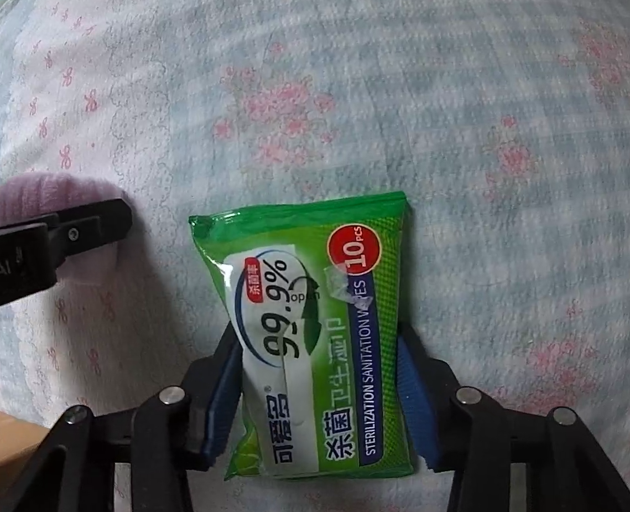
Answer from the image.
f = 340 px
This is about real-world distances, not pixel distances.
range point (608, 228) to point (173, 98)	20.5 cm
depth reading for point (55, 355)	16.3 cm
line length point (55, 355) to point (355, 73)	23.2 cm
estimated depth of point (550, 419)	6.2 cm
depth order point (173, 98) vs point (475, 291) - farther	Point (173, 98)
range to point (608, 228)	10.2 cm
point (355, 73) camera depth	12.4 cm
